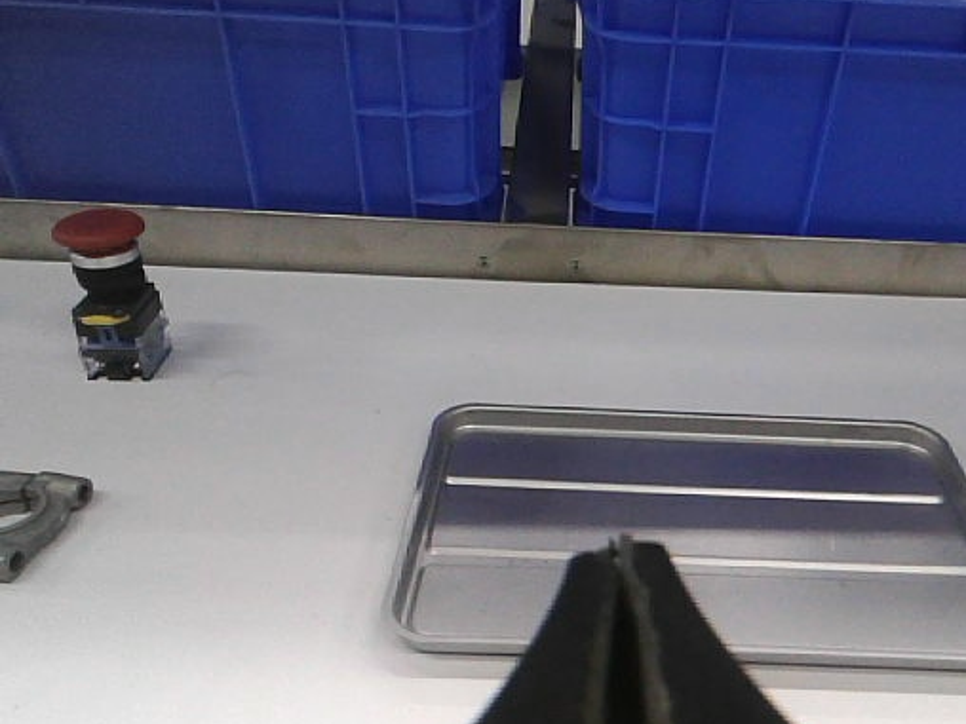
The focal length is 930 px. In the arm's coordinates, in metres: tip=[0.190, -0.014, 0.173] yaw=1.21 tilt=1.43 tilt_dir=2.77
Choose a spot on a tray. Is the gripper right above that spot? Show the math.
Tray: at (712, 533)
Where the gripper would land: below the image
Offset right in the image ≈ 0.045 m
Offset up in the image ≈ 0.213 m
Image right, in the arm's axes = (cos(yaw), sin(yaw)) = (cos(1.21), sin(1.21)) = (0.353, 0.936)
Image up, in the arm's axes = (-sin(yaw), cos(yaw)) = (-0.936, 0.353)
Move = offset right * image right + offset up * image up = 0.045 * (0.353, 0.936) + 0.213 * (-0.936, 0.353) = (-0.183, 0.117) m
Goal = tip + move = (0.190, -0.014) + (-0.183, 0.117) = (0.007, 0.103) m
Length of the move = sqrt((-0.183)^2 + 0.117^2) = 0.217 m
Lined up (within 0.02 m)? 0.217 >= 0.02, so no
